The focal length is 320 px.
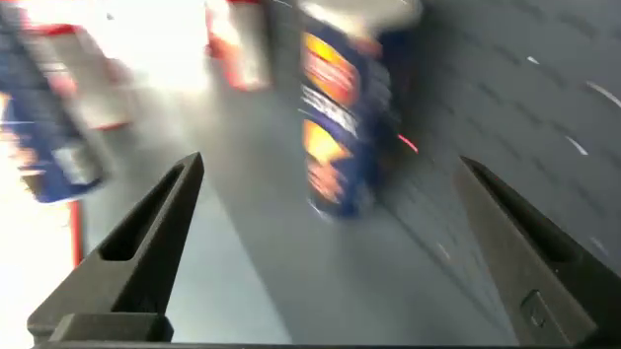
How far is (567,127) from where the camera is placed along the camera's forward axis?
19.4 centimetres

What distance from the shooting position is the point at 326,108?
26.3cm

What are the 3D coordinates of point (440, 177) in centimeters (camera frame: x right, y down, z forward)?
(11.7, 0.3, 29.2)

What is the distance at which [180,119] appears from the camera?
470mm

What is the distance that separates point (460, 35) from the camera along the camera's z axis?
0.23 meters

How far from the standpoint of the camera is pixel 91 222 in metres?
0.34

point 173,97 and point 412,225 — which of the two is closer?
point 412,225

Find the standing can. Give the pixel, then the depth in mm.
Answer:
[344, 125], 262 mm

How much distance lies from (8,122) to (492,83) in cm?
35.3

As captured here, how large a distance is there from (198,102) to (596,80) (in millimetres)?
466

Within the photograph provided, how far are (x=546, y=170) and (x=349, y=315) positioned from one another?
0.623 ft

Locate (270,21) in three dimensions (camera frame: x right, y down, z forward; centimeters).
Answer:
(-5.9, -22.3, 46.6)

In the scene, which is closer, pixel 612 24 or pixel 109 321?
pixel 109 321

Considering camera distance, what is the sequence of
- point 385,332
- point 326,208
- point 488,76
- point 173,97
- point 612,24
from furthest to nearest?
point 173,97, point 326,208, point 385,332, point 488,76, point 612,24

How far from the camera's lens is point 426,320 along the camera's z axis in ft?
0.93

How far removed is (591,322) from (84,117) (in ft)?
1.68

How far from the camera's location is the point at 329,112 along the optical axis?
0.26 metres

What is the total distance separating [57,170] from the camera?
0.26 metres
